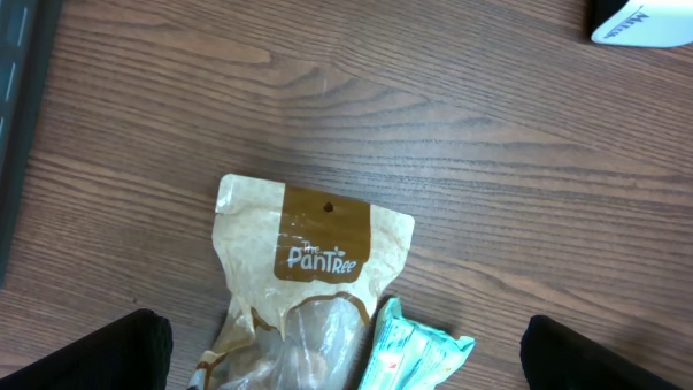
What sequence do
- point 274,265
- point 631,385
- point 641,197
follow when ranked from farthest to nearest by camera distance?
point 641,197 > point 274,265 > point 631,385

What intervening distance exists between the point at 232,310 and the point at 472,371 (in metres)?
0.21

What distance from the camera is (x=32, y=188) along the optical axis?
0.934 feet

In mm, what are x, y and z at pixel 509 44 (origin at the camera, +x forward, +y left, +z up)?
(309, -134, 124)

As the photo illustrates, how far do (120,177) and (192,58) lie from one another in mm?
110

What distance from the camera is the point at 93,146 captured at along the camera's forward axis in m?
0.29

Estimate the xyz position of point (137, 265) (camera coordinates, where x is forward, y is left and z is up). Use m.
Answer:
(0.292, 0.166, -0.056)

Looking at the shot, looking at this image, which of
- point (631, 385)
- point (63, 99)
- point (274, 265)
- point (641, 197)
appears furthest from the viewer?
point (641, 197)

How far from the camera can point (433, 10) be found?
11.95 inches

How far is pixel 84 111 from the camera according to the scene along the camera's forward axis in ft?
0.94

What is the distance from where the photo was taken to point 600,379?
0.07 meters

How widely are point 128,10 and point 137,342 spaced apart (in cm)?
29.5

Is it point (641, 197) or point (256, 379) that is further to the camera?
point (641, 197)

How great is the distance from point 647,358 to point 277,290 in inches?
12.98

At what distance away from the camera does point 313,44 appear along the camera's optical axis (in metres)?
0.30

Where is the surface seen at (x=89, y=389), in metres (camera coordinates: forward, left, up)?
(0.069, 0.048, -0.037)

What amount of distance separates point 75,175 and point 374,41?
0.845ft

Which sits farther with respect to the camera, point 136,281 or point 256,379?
point 136,281

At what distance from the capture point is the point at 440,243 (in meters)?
0.31

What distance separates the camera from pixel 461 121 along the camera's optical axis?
1.008 ft

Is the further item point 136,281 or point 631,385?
point 136,281

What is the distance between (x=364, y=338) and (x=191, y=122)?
217mm

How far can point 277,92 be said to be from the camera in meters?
0.30
